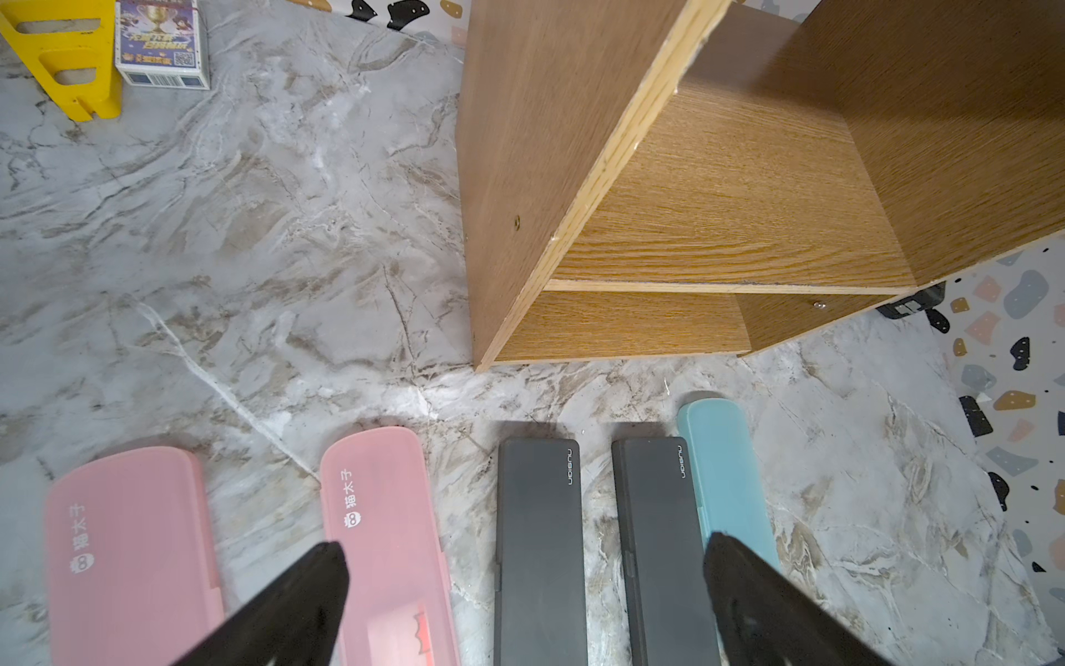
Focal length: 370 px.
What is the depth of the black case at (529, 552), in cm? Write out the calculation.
Real size: about 6.9 cm
Edge pixels: (496, 552), (582, 552)
Apparent size = 582 - 496 = 86 px
Depth = focal length * real size / apparent size = 370 * 6.9 / 86 = 29.7 cm
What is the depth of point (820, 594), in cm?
37.7
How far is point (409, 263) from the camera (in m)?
0.35
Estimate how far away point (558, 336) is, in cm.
35.3
